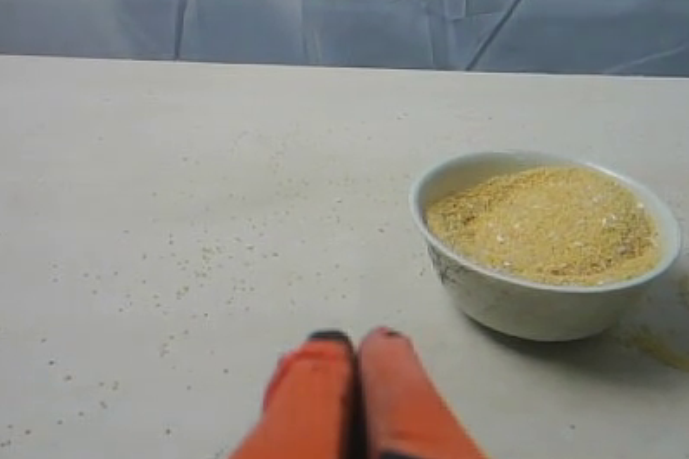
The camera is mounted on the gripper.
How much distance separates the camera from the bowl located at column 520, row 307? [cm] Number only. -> 36.7
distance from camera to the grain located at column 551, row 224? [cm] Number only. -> 41.4
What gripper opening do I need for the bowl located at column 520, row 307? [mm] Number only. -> 114
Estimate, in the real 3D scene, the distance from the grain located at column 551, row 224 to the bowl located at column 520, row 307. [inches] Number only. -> 2.5
